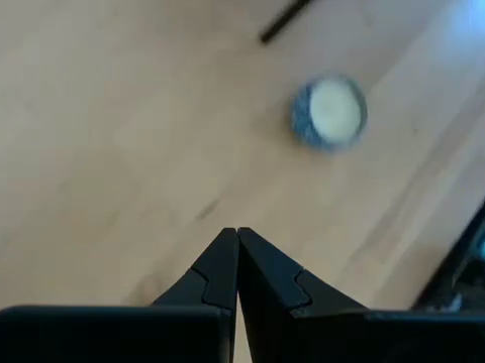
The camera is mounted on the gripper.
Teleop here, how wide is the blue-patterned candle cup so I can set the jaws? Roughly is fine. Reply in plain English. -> The blue-patterned candle cup has a width of 67 mm.
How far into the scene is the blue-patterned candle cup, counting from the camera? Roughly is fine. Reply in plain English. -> Relative to the camera, the blue-patterned candle cup sits at a depth of 274 mm.
